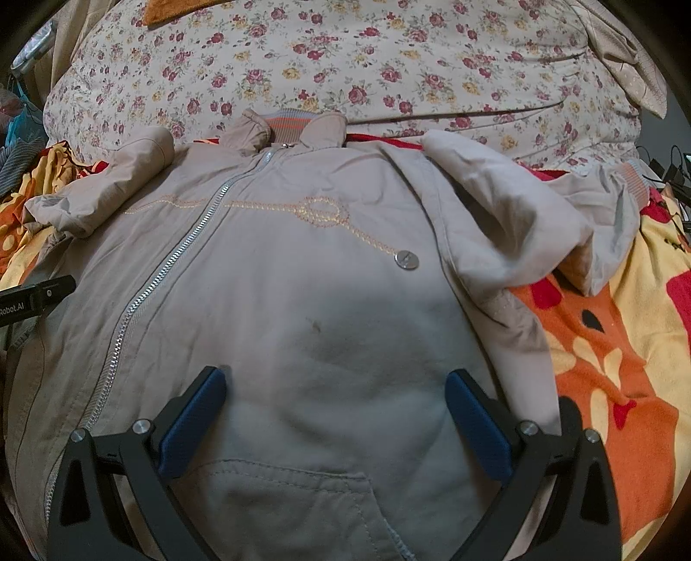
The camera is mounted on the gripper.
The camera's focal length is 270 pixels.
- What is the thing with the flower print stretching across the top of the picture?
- A floral-patterned fabric or bedding
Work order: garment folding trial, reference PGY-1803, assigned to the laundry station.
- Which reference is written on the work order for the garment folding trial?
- PGY-1803
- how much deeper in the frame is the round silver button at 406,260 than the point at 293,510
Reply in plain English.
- Just about 8.3 cm.
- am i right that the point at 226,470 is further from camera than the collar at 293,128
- No.
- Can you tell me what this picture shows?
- A greyish-beige zip-up jacket is spread out over colorful patterned bedding, with a pair of dark gripper jaws with blue pads in front of it.
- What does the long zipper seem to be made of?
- Its teeth look like silvery metal.
